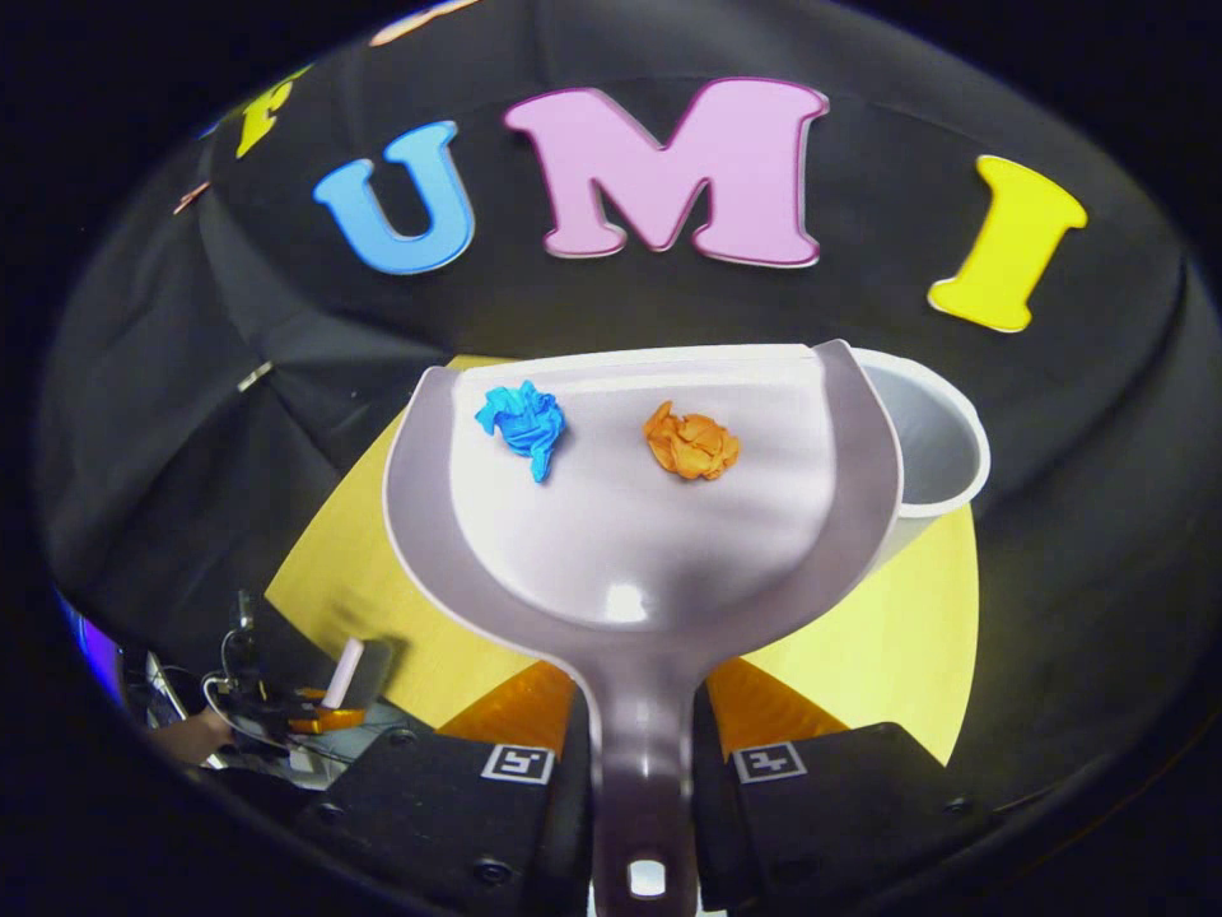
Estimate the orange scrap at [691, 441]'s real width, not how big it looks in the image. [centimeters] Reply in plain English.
A gripper closing on the orange scrap at [691, 441] needs an opening of about 4.2 centimeters.

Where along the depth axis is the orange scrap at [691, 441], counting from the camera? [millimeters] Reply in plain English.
The estimated depth of the orange scrap at [691, 441] from the camera is 166 millimeters.

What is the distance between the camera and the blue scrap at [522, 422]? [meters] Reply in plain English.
From the lens, the blue scrap at [522, 422] is about 0.176 meters away.

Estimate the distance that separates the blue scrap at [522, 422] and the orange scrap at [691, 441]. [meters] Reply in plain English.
The 3D distance between the blue scrap at [522, 422] and the orange scrap at [691, 441] comes to 0.075 meters.

